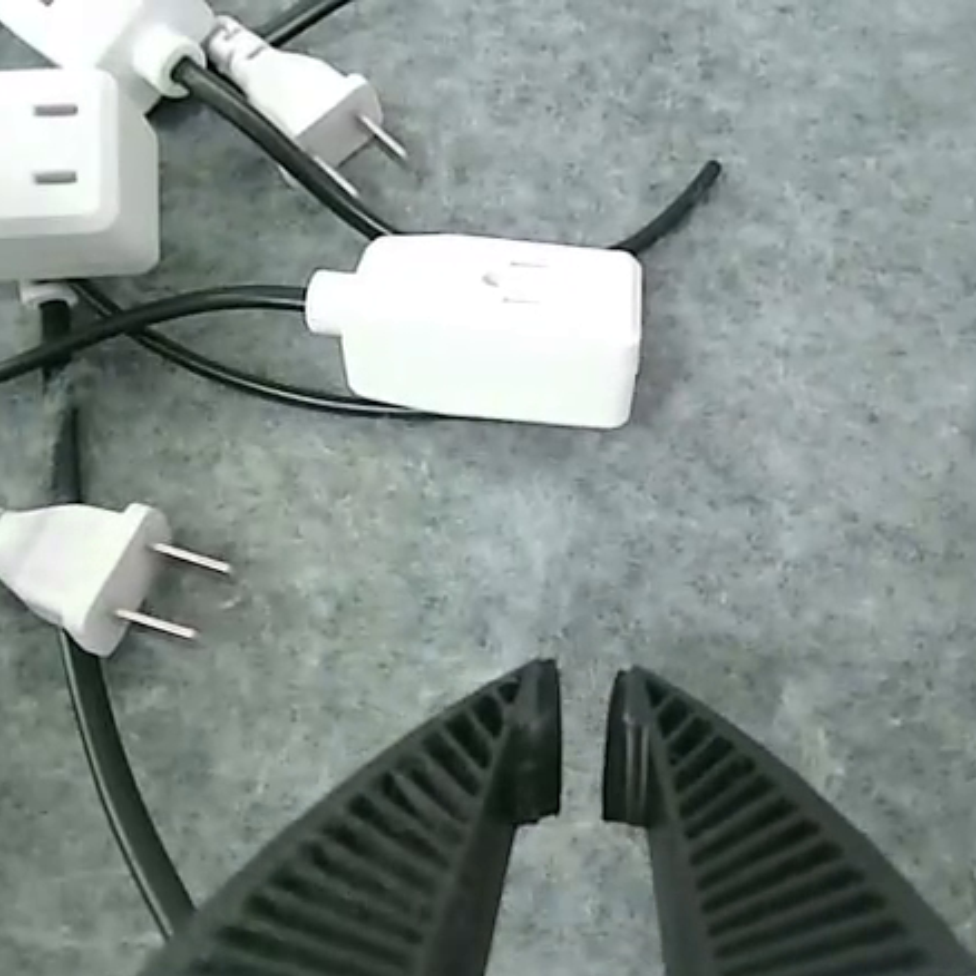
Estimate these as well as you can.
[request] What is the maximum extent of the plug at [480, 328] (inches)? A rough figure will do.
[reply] 2
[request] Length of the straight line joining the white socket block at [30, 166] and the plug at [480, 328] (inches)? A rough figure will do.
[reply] 3
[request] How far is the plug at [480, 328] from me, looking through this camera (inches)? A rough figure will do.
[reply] 7
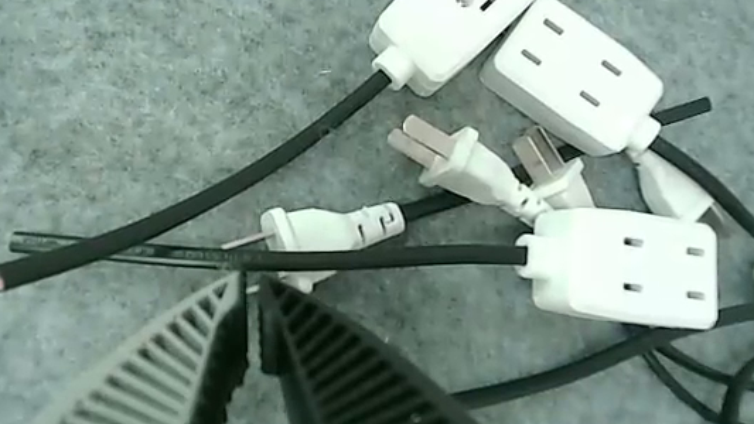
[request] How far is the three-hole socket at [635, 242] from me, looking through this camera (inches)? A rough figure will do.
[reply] 7
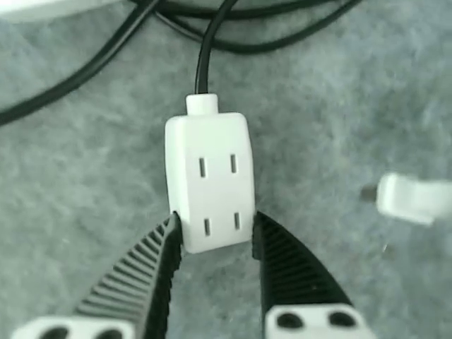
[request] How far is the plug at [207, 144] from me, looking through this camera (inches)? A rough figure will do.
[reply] 4
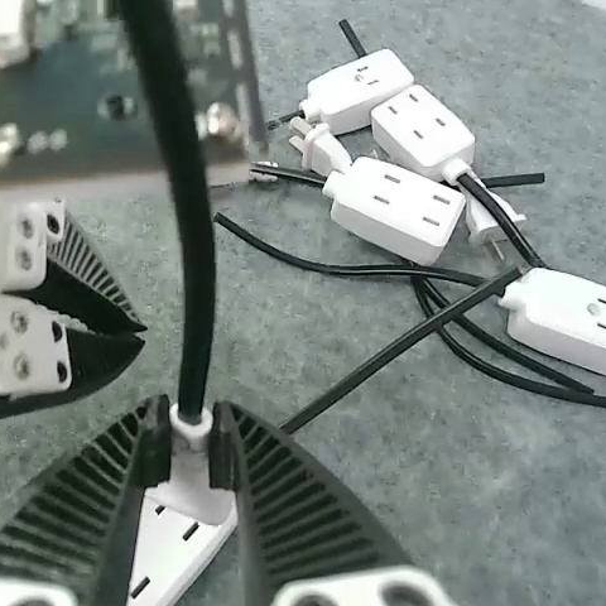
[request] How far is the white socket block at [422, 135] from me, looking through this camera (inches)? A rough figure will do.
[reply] 11
